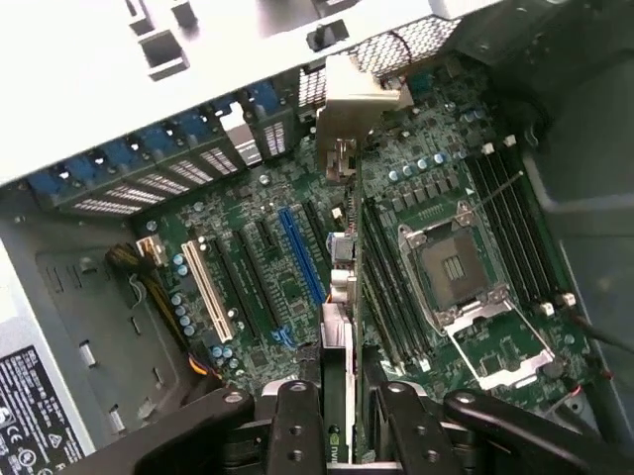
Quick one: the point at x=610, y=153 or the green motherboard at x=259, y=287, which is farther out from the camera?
The green motherboard at x=259, y=287, by depth.
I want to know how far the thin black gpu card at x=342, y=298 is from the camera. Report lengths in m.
Somewhere near 0.158 metres.
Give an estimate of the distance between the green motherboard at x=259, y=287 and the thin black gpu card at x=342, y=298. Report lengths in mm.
~169 millimetres
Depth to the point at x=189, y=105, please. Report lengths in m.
About 0.174 metres from the camera.
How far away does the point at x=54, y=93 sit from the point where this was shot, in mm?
It's about 328 millimetres away.
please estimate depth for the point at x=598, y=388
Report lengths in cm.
It's roughly 35.1 centimetres from the lens.
